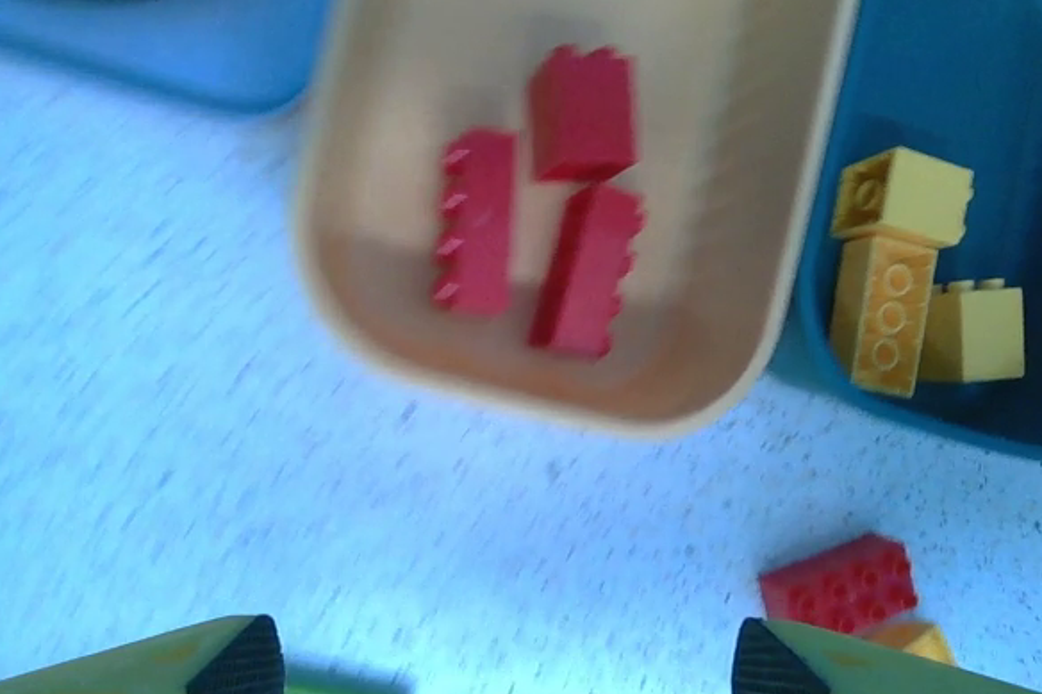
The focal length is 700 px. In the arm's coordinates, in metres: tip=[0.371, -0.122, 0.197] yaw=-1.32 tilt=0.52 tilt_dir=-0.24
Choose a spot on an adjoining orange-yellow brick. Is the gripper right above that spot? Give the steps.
Adjoining orange-yellow brick: pixel (884, 284)
Going straight down, the gripper lands at: (390, 476)
Gap right in the image ≈ 0.203 m
Gap up in the image ≈ 0.077 m
Image right, in the arm's axes = (cos(yaw), sin(yaw)) = (cos(-1.32), sin(-1.32)) = (0.248, -0.969)
Image up, in the arm's axes = (-sin(yaw), cos(yaw)) = (0.969, 0.248)
Move = gap right * image right + gap up * image up = 0.203 * (0.248, -0.969) + 0.077 * (0.969, 0.248) = (0.125, -0.178) m
Target = tip + move = (0.371, -0.122) + (0.125, -0.178) = (0.496, -0.300) m
Length of the move = sqrt(0.125^2 + (-0.178)^2) = 0.218 m
Lined up (within 0.02 m)? 0.218 >= 0.02, so no
